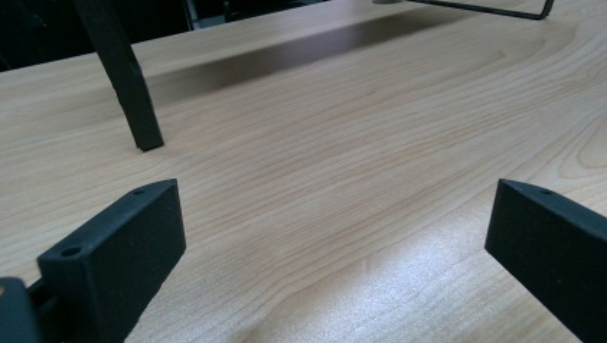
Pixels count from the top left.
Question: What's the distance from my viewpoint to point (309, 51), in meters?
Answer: Depth: 0.438 m.

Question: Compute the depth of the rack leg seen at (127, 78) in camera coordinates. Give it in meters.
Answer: Its depth is about 0.233 m.

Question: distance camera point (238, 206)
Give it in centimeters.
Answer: Maybe 21.2 cm.

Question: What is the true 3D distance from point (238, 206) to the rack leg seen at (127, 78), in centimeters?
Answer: I'd say 13.0 cm.

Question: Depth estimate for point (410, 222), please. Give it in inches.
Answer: Maybe 7.4 in.

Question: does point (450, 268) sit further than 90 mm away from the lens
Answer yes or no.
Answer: yes

